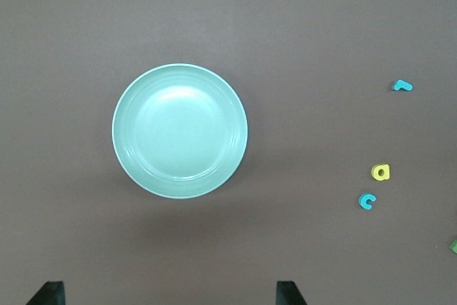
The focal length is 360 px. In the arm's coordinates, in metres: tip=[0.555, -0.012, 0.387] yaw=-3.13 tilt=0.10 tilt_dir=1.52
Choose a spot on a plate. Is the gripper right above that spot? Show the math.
Plate: at (179, 119)
Spot straight below the gripper: (189, 145)
Error right in the picture ≈ -0.014 m
Error up in the picture ≈ 0.040 m
Picture right, in the arm's axes = (cos(yaw), sin(yaw)) = (cos(-3.13), sin(-3.13)) = (-1.000, -0.012)
Picture up, in the arm's axes = (-sin(yaw), cos(yaw)) = (0.012, -1.000)
Move = error right × picture right + error up × picture up = -0.014 × (-1.000, -0.012) + 0.040 × (0.012, -1.000) = (0.014, -0.040) m
Goal = tip + move = (0.555, -0.012) + (0.014, -0.040) = (0.569, -0.052) m
Length of the move = √(0.014² + (-0.040)²) = 0.042 m
Lined up (within 0.02 m)? 0.042 ≥ 0.02, so no
